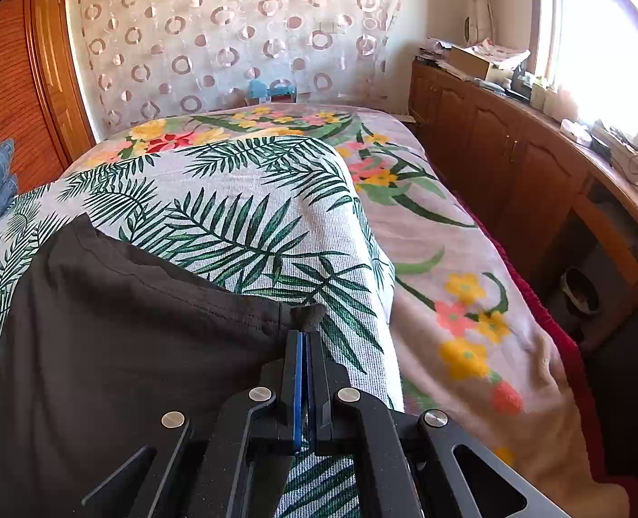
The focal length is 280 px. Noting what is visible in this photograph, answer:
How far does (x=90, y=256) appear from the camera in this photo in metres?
0.15

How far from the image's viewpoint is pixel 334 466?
0.09 metres

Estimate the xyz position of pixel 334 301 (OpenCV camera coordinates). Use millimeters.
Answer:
(8, 23, 151)

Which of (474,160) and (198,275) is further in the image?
(474,160)

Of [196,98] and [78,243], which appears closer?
[78,243]

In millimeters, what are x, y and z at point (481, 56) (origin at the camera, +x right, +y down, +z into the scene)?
(807, -997, 963)

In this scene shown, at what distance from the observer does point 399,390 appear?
0.12 m

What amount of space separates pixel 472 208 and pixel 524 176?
372mm

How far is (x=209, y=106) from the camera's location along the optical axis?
1582 millimetres

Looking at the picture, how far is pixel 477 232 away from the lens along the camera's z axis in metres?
0.58

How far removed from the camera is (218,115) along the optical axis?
3.487 ft

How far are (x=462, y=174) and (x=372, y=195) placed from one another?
86.0 centimetres

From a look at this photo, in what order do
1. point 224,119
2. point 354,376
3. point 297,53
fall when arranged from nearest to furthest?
point 354,376
point 224,119
point 297,53

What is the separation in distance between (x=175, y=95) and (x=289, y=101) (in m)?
0.77

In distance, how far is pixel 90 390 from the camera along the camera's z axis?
0.10 meters

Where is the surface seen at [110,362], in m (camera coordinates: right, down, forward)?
(-0.105, 0.051, 0.109)

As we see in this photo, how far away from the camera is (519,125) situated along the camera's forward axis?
80.6 centimetres

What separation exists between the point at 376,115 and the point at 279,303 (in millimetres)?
1165

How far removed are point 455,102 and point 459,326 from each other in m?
1.27

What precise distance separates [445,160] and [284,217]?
4.755ft

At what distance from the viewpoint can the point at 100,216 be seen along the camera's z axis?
206 mm

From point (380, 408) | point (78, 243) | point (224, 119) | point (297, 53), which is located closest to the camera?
point (380, 408)

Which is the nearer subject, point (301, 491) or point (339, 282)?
point (301, 491)
